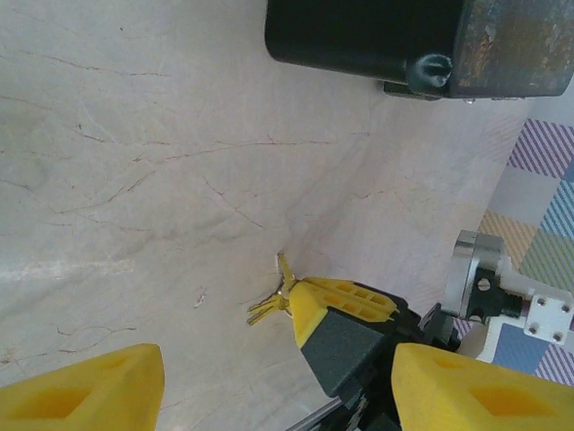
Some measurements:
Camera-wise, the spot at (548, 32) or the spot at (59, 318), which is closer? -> Closer: the spot at (59, 318)
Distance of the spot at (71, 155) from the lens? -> The depth is 12.8 centimeters.
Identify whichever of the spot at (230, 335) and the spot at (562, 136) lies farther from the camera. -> I think the spot at (562, 136).
